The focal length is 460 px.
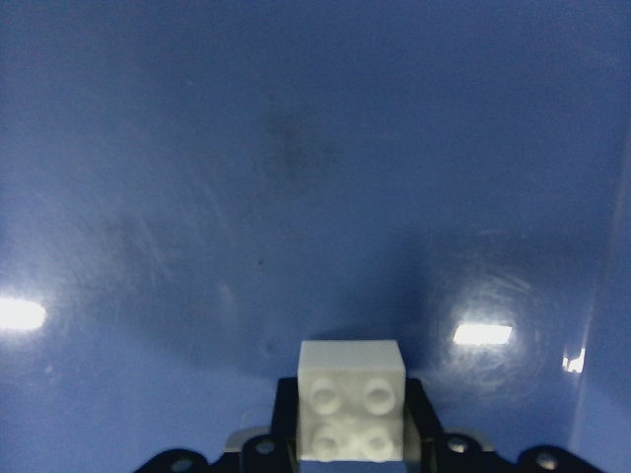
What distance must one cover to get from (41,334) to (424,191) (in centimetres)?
14.0

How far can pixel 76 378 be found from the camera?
0.163 meters

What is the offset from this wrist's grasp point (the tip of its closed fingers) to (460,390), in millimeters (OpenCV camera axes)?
(38, -4, 1)

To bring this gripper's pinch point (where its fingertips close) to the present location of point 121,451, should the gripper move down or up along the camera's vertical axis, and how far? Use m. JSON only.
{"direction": "down", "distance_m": 0.021}

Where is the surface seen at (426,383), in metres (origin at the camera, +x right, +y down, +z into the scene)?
(0.038, 0.051, 0.161)

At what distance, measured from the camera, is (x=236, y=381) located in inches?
6.38

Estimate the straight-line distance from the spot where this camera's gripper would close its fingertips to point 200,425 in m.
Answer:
0.056

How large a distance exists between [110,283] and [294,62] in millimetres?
95

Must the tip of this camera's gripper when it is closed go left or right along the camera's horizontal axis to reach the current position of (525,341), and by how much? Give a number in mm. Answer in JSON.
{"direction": "right", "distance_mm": 59}

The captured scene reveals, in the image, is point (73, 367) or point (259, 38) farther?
point (73, 367)

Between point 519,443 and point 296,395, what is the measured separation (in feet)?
0.282

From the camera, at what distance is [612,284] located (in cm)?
15.0

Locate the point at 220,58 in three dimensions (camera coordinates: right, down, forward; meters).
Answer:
(-0.030, -0.056, 0.142)

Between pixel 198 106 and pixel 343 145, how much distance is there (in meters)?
0.047

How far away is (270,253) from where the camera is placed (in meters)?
0.153

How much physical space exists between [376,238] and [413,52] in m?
0.059

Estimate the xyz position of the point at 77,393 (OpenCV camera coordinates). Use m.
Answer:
(-0.086, 0.056, 0.164)

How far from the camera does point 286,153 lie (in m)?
0.147

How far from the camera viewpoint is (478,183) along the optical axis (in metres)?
0.148

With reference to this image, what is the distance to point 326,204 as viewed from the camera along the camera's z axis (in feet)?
0.491

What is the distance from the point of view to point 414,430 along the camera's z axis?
0.427ft

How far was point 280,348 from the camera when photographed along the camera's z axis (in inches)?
6.27

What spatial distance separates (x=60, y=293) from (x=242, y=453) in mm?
90
